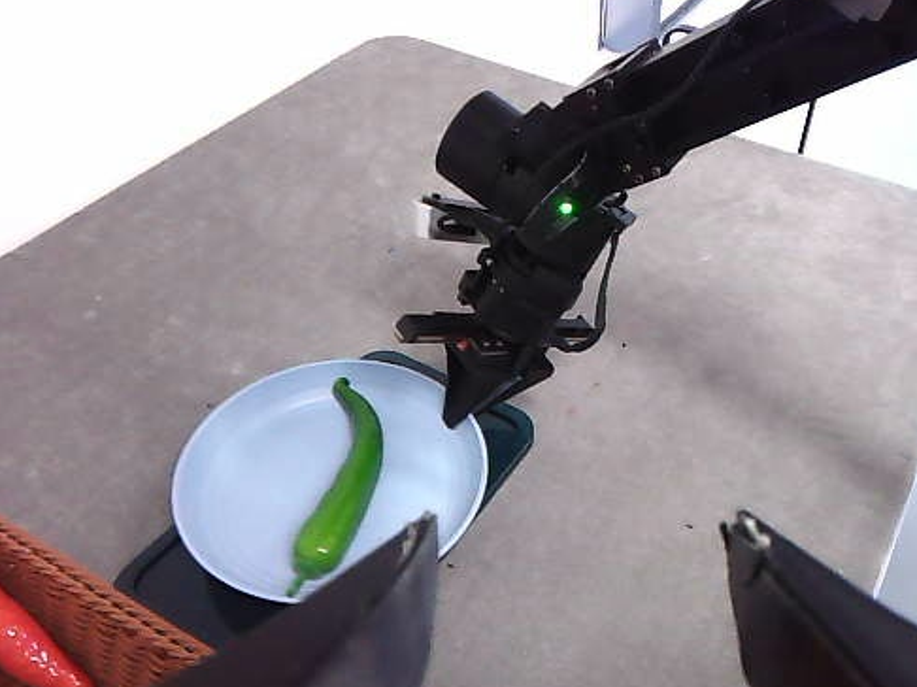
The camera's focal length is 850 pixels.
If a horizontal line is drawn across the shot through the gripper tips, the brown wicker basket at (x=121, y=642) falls below it.
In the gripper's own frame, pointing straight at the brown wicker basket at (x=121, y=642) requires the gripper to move down.
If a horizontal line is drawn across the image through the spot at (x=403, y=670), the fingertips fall above it.
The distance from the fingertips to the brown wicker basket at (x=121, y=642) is 17.1 in.
